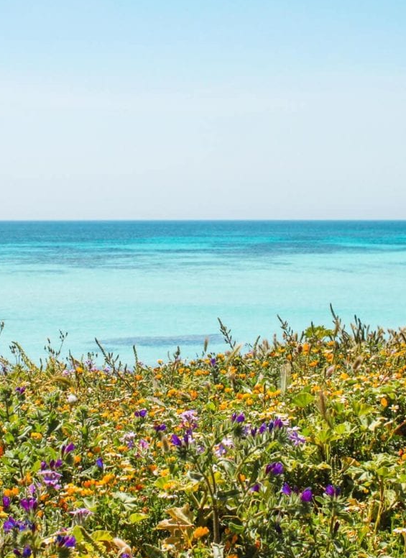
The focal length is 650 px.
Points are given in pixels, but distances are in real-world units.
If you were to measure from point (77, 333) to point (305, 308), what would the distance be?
929 centimetres

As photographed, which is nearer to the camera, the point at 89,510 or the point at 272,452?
the point at 89,510

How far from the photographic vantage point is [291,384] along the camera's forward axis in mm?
5470

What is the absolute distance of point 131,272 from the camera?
3997cm

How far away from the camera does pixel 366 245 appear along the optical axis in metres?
76.5

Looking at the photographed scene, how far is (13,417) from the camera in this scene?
503 cm

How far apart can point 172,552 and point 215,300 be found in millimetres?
23780

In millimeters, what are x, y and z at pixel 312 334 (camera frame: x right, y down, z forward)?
(1221, 620, 7139)

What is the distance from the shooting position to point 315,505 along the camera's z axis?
3.68m

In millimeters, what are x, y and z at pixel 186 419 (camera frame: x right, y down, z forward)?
(-93, 788, 3597)

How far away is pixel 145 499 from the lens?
12.2 feet

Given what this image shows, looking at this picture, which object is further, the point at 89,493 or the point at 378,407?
the point at 378,407

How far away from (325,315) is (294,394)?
749 inches

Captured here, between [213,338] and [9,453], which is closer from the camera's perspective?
[9,453]

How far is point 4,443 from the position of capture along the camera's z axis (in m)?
4.77

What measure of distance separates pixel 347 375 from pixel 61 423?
8.45 feet

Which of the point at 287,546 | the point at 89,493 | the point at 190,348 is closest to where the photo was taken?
the point at 287,546

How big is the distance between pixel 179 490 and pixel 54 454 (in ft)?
3.52

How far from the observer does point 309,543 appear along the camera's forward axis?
306 cm

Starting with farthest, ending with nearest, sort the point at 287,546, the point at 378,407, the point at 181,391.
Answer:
the point at 181,391 → the point at 378,407 → the point at 287,546

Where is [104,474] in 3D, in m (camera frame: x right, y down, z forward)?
(-0.64, 1.26, 4.14)

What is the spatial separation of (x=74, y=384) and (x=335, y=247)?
67783 mm

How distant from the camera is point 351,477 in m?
3.99
